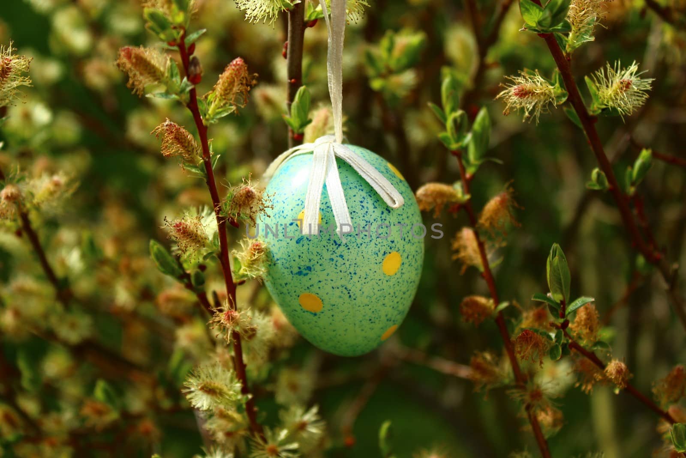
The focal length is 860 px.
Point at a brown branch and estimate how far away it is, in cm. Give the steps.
Position in the image: (221, 241)
Edges: (183, 35), (254, 433)
Size in the image = √((254 − 183)² + (433 − 35)²) = 404 px
True size ≈ 11.2 cm
Distance from the camera = focal length × true size ÷ size in the image = 860 × 11.2 ÷ 404 = 23.8 cm
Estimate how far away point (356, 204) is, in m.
0.24
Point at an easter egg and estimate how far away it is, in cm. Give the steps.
Position in the image: (336, 268)
Edges: (309, 153), (361, 353)
Size in the image = √((361 − 309)² + (353 − 153)²) = 207 px
True size ≈ 5.9 cm
Distance from the camera = focal length × true size ÷ size in the image = 860 × 5.9 ÷ 207 = 24.5 cm
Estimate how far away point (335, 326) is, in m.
0.25
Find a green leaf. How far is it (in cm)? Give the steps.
Position in the image: (558, 274)
Edges: (554, 244), (561, 300)
Size in the image = √((561 − 554)² + (300 − 244)²) = 56 px
True size ≈ 1.5 cm
Distance from the camera = focal length × true size ÷ size in the image = 860 × 1.5 ÷ 56 = 23.0 cm
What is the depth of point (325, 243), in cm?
24.0
